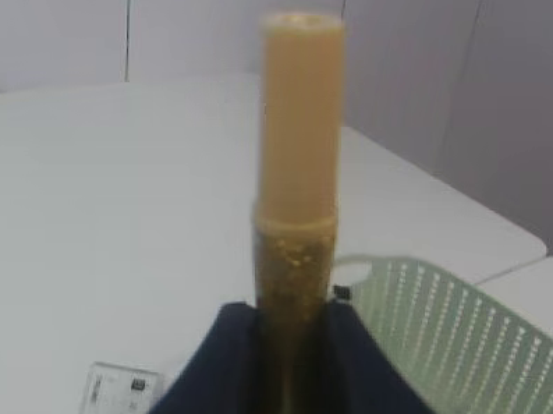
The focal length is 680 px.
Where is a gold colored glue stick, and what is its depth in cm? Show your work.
Position in the image: (294, 218)
Edge pixels: (255, 269), (329, 273)
Span in the image = √((329 - 255)² + (273 - 269)²) = 74 px
True span ≈ 1.2 cm
Distance from the camera = focal length × true span / span in the image = 680 × 1.2 / 74 = 11.0 cm
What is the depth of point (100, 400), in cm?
46.7
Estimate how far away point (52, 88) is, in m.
0.96
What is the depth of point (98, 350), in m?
0.51
